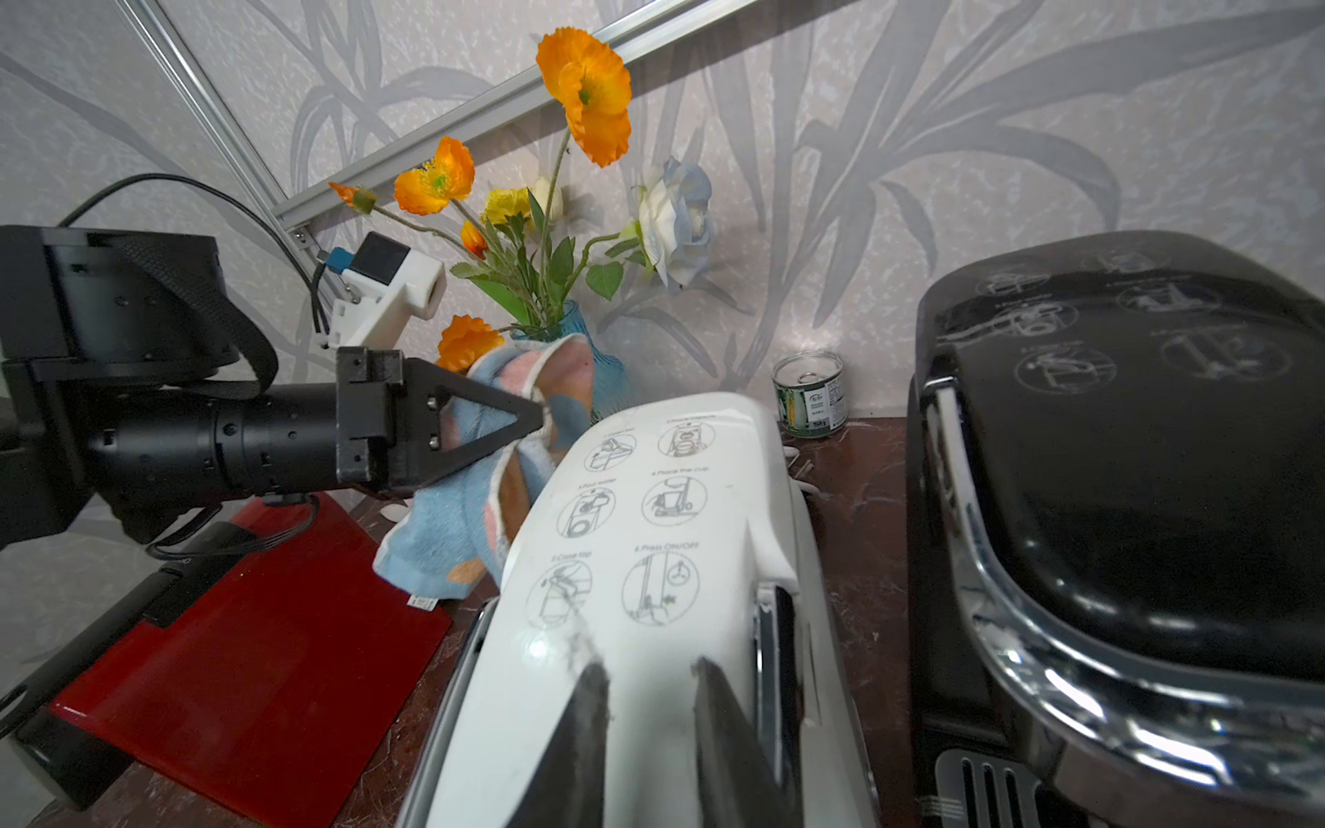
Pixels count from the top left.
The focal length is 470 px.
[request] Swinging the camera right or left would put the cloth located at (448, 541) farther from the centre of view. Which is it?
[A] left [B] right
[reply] B
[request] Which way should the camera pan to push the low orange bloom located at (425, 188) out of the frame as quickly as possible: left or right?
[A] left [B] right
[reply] B
